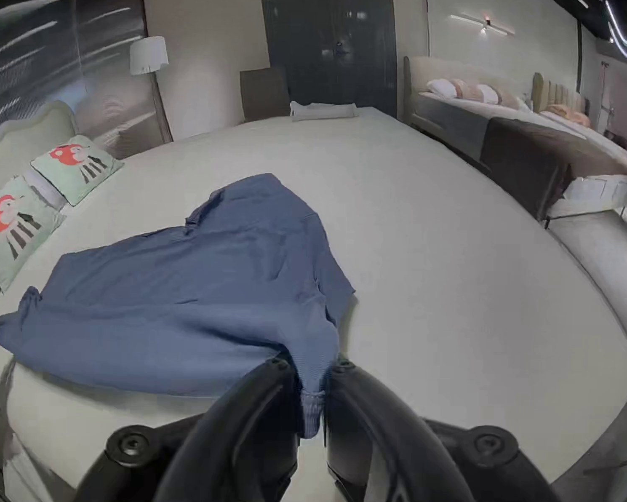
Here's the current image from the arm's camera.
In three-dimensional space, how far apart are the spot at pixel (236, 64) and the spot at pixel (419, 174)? 2.65 m
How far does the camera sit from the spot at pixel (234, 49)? 1.89 m
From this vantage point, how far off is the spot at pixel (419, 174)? 0.47 m
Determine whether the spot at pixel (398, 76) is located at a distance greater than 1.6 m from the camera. Yes
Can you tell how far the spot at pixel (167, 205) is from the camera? 0.49 m
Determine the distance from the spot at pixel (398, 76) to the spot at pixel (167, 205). 2.94 m
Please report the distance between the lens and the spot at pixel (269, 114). 1.68 m
